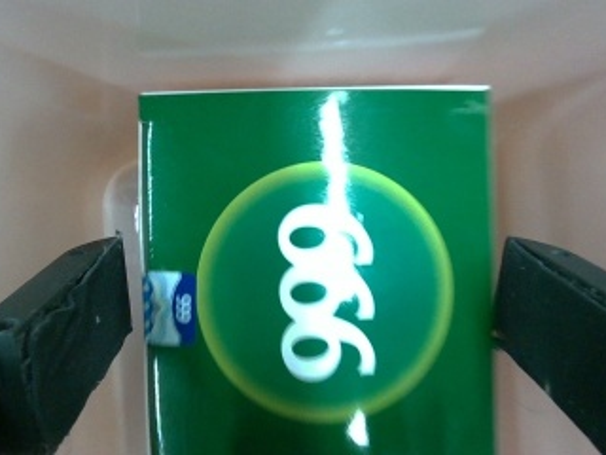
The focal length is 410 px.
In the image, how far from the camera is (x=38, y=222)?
0.159m

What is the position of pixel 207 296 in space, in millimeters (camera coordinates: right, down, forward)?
(-22, 16, 92)

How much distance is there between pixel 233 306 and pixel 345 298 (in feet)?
0.083

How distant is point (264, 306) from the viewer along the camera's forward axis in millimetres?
93

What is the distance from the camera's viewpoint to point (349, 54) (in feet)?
0.560

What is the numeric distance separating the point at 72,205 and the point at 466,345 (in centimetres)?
15.0

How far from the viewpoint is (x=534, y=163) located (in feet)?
0.580

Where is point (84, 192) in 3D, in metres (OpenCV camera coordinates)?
(-0.089, -0.014, 0.161)

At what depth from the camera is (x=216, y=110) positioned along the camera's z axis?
0.093 meters

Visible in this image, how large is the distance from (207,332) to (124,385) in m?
0.095

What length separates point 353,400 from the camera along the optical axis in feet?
0.305

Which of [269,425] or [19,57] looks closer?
[269,425]

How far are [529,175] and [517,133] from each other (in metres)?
0.018

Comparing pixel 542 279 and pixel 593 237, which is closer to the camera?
pixel 542 279

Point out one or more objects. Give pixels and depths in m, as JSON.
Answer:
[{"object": "green box", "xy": [313, 275], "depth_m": 0.093}]

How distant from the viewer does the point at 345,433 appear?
3.65 inches

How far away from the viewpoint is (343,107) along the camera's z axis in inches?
3.70
